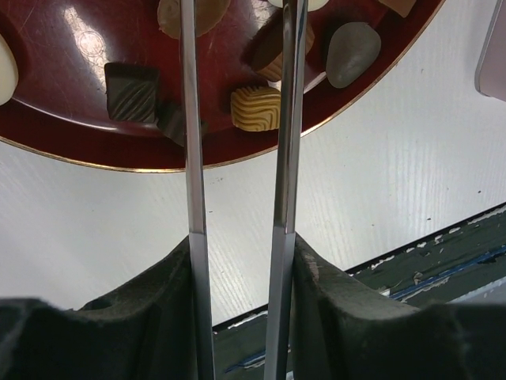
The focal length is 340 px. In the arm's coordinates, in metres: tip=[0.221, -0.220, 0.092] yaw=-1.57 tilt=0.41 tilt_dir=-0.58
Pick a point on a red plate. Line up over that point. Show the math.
Red plate: at (66, 35)
Spot straight below the gripper: (213, 154)
Error right in the picture ≈ -0.068 m
Error up in the picture ≈ 0.073 m
Picture right, in the arm's axes = (cos(yaw), sin(yaw)) = (cos(-1.57), sin(-1.57)) = (0.001, -1.000)
Picture up, in the arm's axes = (-sin(yaw), cos(yaw)) = (1.000, 0.001)
Move = error right × picture right + error up × picture up = -0.068 × (0.001, -1.000) + 0.073 × (1.000, 0.001) = (0.073, 0.068) m
Goal = tip + move = (0.221, -0.220) + (0.073, 0.068) = (0.294, -0.152) m
Length of the move = √(0.073² + 0.068²) = 0.100 m
Already lined up (within 0.02 m)? 0.100 ≥ 0.02, so no
